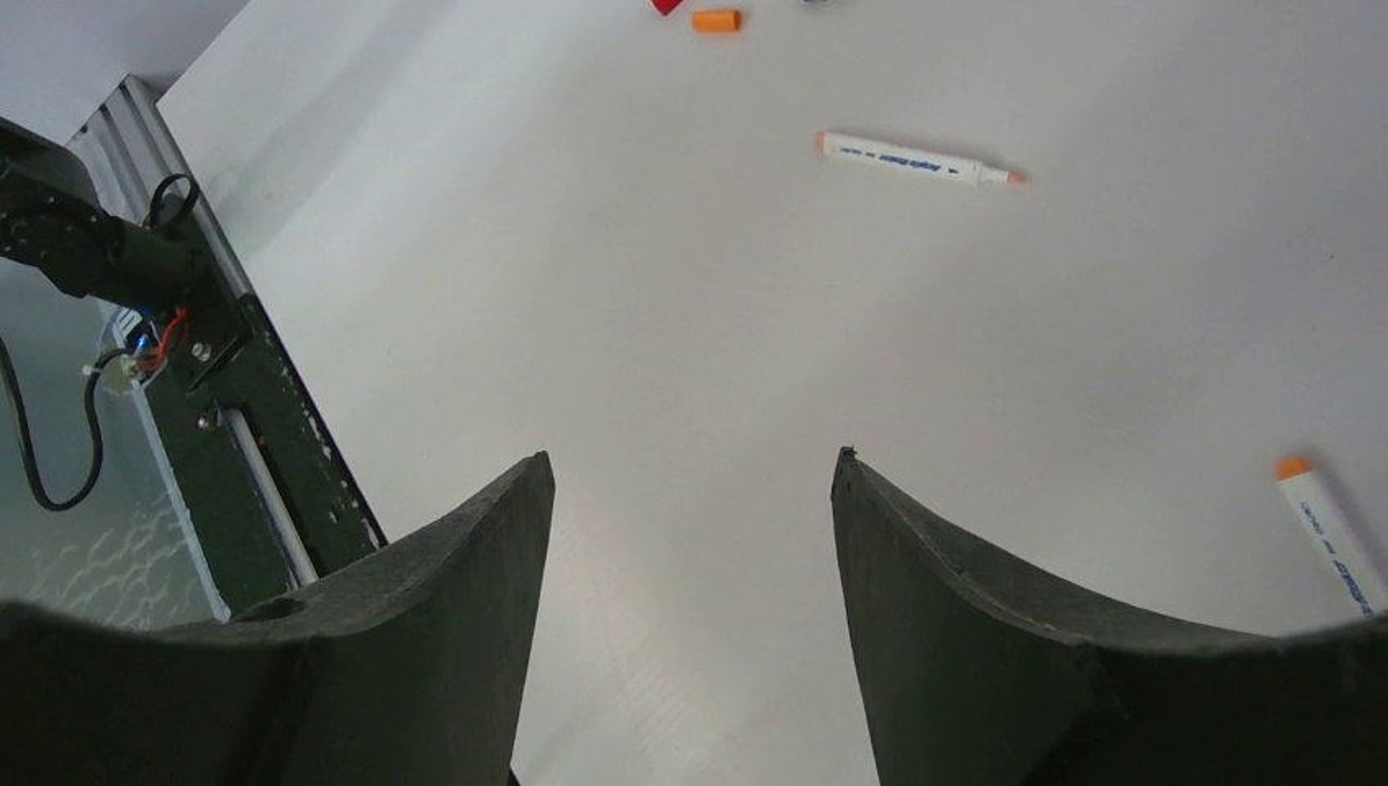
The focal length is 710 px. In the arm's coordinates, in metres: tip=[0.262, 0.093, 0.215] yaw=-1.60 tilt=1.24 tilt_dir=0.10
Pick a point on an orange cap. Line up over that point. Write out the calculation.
Orange cap: pixel (1293, 465)
Spot straight below the gripper: (849, 557)
Offset right in the picture ≈ 0.180 m
Offset up in the picture ≈ 0.028 m
Picture right, in the arm's axes = (cos(yaw), sin(yaw)) = (cos(-1.60), sin(-1.60)) = (-0.029, -1.000)
Picture up, in the arm's axes = (-sin(yaw), cos(yaw)) = (1.000, -0.029)
Move = offset right × picture right + offset up × picture up = 0.180 × (-0.029, -1.000) + 0.028 × (1.000, -0.029) = (0.023, -0.181) m
Target = tip + move = (0.262, 0.093) + (0.023, -0.181) = (0.285, -0.088) m
Distance to move = √(0.023² + (-0.181)²) = 0.182 m
Lined up before moving (within 0.02 m)? 0.182 ≥ 0.02, so no
